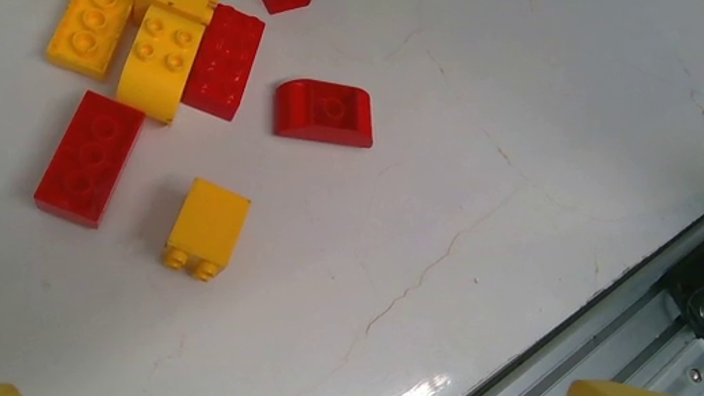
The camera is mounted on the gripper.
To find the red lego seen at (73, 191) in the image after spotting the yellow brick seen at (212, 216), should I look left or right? left
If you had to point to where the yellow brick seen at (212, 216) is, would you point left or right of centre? left
